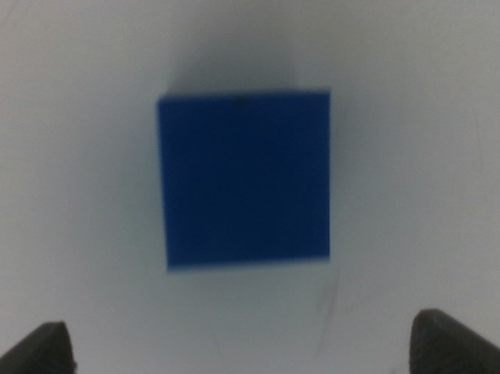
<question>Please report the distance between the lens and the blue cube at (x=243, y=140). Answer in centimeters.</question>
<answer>16.1 centimeters</answer>
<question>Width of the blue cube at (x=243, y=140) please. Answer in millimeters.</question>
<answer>51 millimeters</answer>
